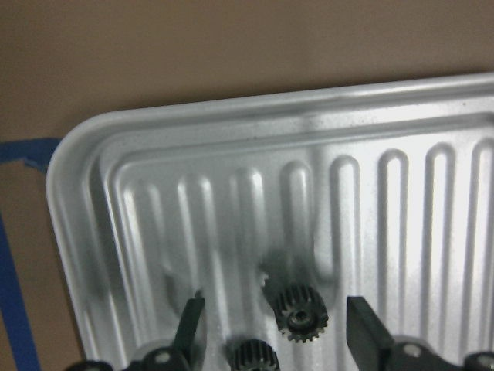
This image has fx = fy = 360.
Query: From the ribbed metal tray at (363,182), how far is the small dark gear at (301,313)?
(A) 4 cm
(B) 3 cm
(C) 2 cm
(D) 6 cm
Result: (D) 6 cm
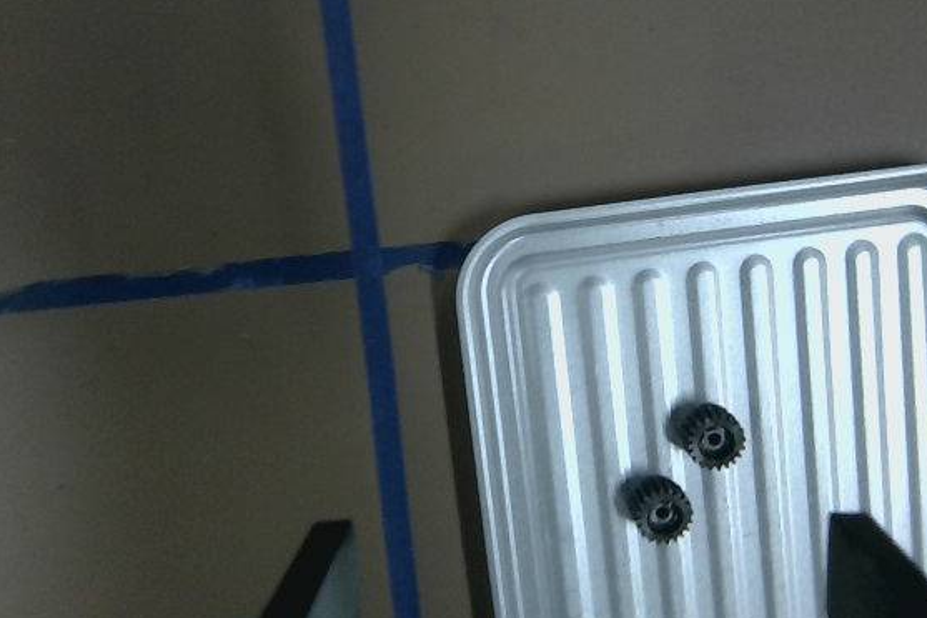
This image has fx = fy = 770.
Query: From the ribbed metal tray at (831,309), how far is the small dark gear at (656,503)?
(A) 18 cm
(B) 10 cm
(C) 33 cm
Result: (B) 10 cm
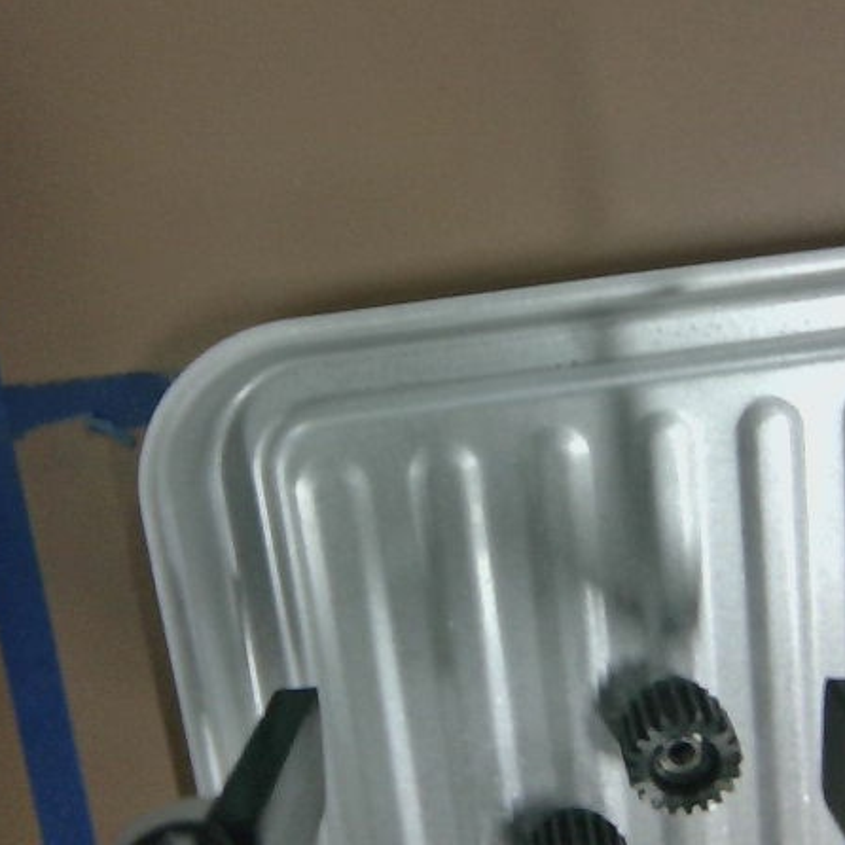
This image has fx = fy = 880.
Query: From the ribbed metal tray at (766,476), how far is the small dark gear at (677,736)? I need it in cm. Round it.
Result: 5 cm
